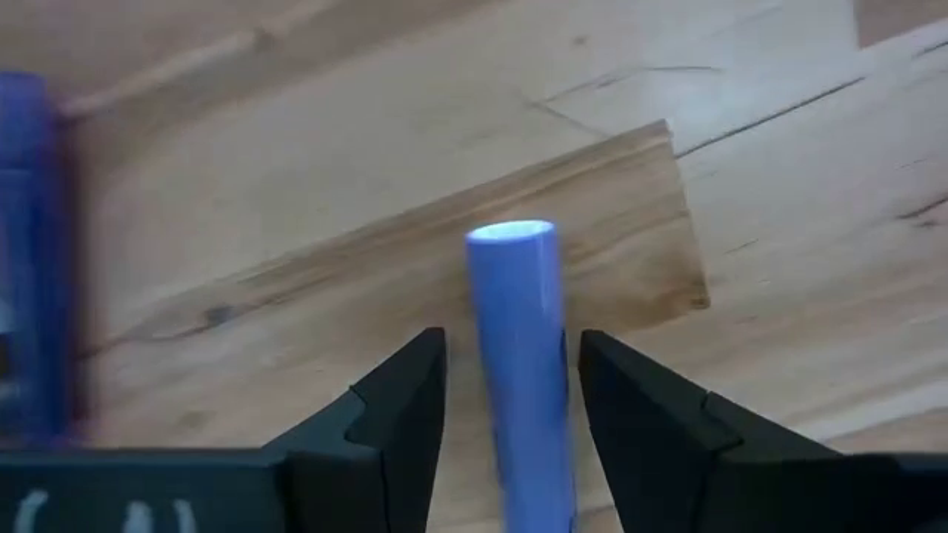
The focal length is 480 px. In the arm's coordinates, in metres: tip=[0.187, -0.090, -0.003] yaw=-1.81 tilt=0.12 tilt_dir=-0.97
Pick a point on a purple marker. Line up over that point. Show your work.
Purple marker: at (517, 341)
Spot straight below the gripper: (522, 355)
Offset right in the image ≈ -0.003 m
Offset up in the image ≈ 0.009 m
Image right, in the arm's axes = (cos(yaw), sin(yaw)) = (cos(-1.81), sin(-1.81)) = (-0.237, -0.972)
Image up, in the arm's axes = (-sin(yaw), cos(yaw)) = (0.972, -0.237)
Move = offset right · image right + offset up · image up = -0.003 · (-0.237, -0.972) + 0.009 · (0.972, -0.237) = (0.009, 0.001) m
Goal = tip + move = (0.187, -0.090) + (0.009, 0.001) = (0.196, -0.089) m
Distance to move = √(0.009² + 0.001²) = 0.009 m
Already lined up (within 0.02 m)? 0.009 < 0.02, so yes
